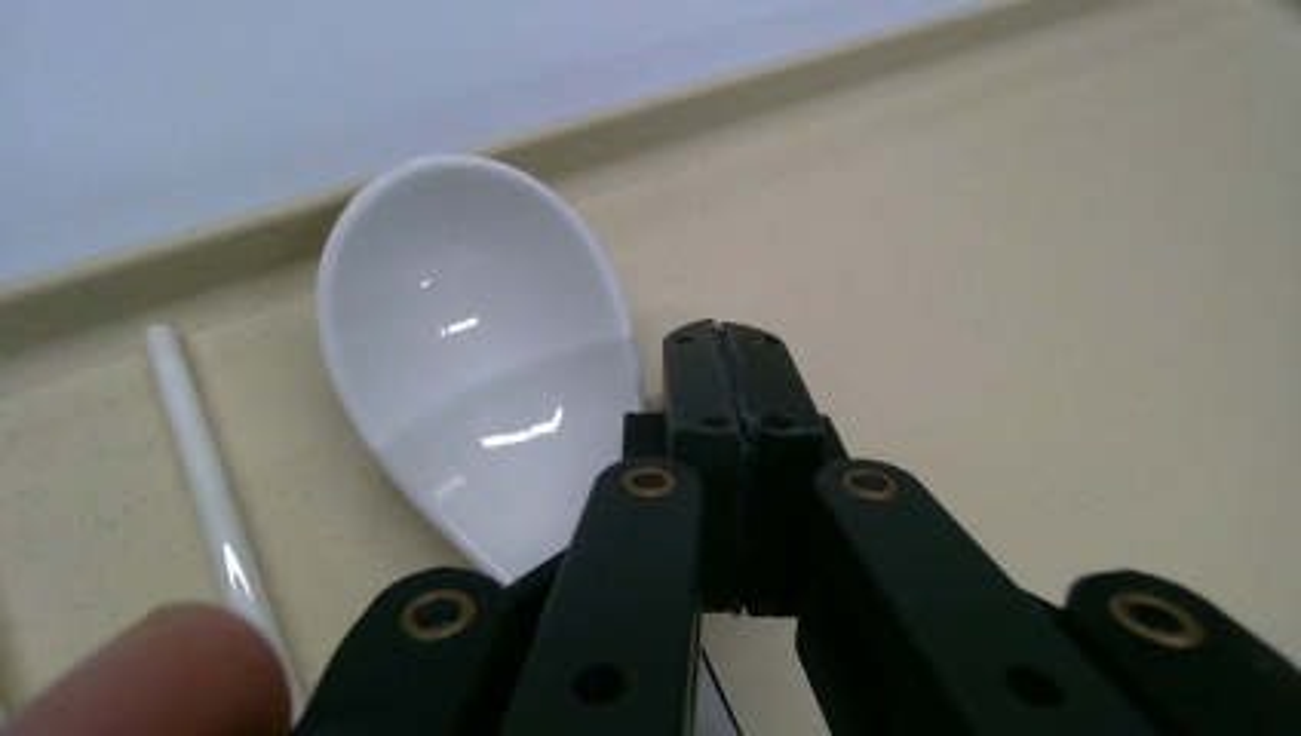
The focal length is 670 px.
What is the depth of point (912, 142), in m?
0.151
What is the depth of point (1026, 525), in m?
0.124
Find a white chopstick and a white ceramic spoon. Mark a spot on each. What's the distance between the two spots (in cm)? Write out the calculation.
White chopstick: pixel (207, 492), depth ≈ 9.2 cm
White ceramic spoon: pixel (467, 348), depth ≈ 10.2 cm
Difference in the image plane ≈ 3.9 cm
Depth difference = 10.2 - 9.2 = 1.0 cm
Straight-line distance = sqrt(difference in the image plane^2 + depth difference^2) = sqrt(3.9^2 + 1.0^2) = 4.0 cm
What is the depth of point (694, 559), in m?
0.061
